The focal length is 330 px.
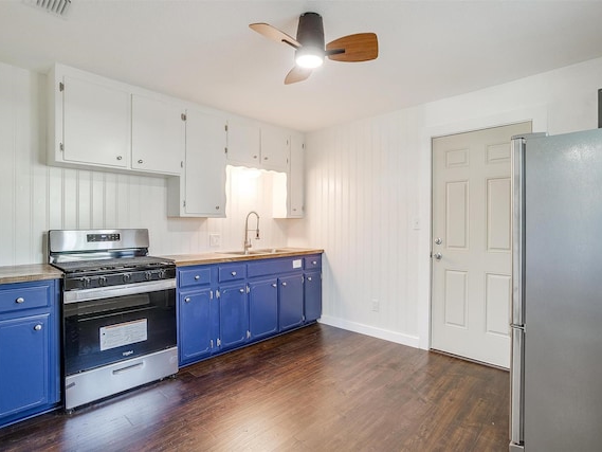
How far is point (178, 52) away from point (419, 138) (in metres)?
2.25

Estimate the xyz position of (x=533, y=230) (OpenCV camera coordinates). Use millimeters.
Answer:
(1135, 21, 1640)

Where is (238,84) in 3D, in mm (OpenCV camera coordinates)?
(-520, -1178, 2781)

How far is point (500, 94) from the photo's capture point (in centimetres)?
280

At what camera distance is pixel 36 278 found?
203 centimetres

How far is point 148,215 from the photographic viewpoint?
3139mm

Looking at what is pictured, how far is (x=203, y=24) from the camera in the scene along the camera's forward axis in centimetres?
195

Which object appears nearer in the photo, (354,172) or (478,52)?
(478,52)

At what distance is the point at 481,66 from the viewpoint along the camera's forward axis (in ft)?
8.12

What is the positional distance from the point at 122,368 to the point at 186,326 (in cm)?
56

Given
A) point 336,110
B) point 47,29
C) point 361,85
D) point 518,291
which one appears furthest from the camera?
point 336,110

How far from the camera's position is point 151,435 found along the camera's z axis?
6.26ft

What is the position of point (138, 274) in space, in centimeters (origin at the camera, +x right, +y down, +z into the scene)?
(-120, 36, 245)

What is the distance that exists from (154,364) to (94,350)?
1.48ft

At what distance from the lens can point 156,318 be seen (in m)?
2.56

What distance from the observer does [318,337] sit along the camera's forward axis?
11.8 feet

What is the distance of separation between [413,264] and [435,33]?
80.4 inches

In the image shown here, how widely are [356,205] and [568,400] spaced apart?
8.32 ft

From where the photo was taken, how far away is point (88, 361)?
2217 mm

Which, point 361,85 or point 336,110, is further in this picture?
point 336,110

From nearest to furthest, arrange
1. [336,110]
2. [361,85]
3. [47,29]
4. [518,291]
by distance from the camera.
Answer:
[518,291] → [47,29] → [361,85] → [336,110]

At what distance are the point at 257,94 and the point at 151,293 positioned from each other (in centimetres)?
191
